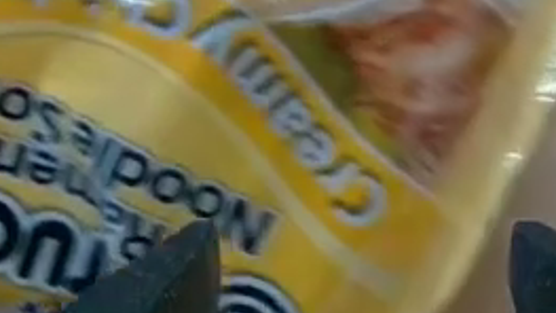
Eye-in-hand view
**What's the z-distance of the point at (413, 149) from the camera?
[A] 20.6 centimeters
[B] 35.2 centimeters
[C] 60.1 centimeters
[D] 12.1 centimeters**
D

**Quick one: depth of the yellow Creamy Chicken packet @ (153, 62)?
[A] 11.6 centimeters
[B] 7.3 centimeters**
A

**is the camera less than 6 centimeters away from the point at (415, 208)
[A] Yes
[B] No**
B

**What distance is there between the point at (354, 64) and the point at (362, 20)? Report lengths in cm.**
0.8 centimeters

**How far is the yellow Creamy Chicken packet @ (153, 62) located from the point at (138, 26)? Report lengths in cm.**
0.7 centimeters

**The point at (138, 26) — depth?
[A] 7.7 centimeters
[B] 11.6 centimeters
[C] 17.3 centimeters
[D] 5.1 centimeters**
B

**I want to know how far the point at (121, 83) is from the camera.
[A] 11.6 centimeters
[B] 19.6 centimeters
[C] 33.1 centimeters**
A

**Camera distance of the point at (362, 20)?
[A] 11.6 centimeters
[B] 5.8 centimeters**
A

